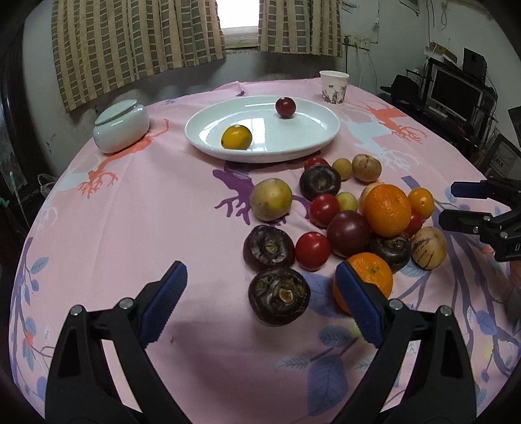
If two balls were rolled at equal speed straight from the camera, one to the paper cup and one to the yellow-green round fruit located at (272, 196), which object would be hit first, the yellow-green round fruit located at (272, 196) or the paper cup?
the yellow-green round fruit

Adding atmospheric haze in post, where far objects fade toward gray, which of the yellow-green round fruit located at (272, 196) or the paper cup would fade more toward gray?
the paper cup

